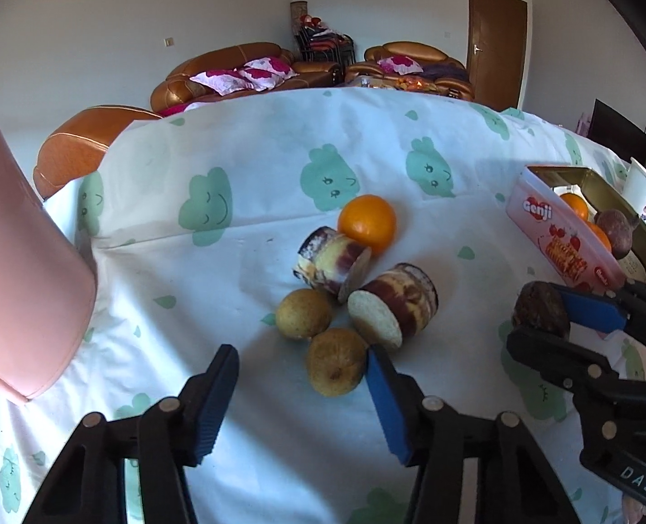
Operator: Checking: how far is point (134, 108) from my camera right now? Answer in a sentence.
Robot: In this image, the depth of point (134, 108) is roughly 77.3 cm.
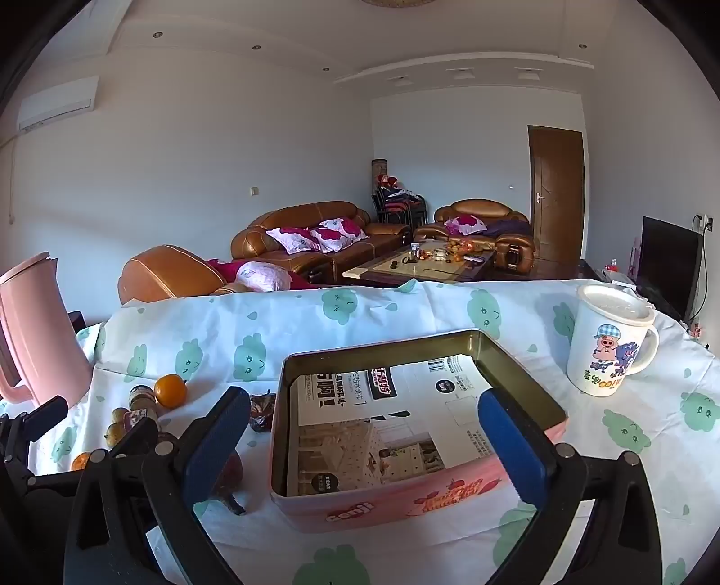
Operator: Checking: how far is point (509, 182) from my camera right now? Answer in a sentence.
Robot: In this image, the depth of point (509, 182) is roughly 342.2 cm.
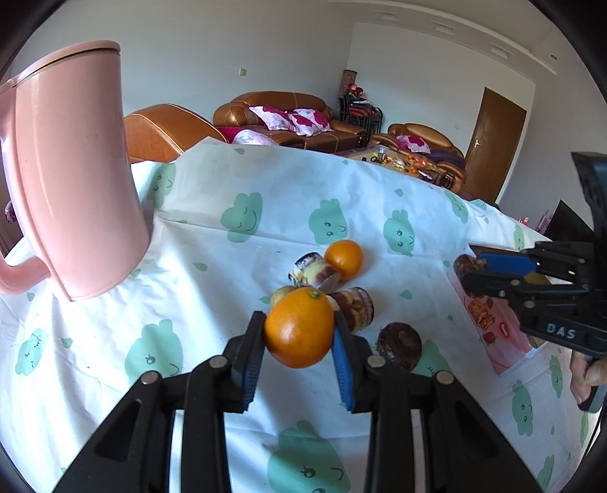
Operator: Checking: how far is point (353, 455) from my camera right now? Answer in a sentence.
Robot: In this image, the depth of point (353, 455) is roughly 9.9 cm.
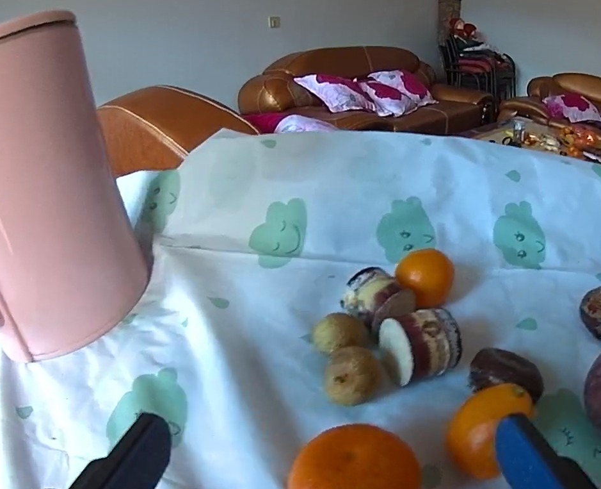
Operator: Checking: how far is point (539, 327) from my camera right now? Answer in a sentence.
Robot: In this image, the depth of point (539, 327) is roughly 20.2 cm.
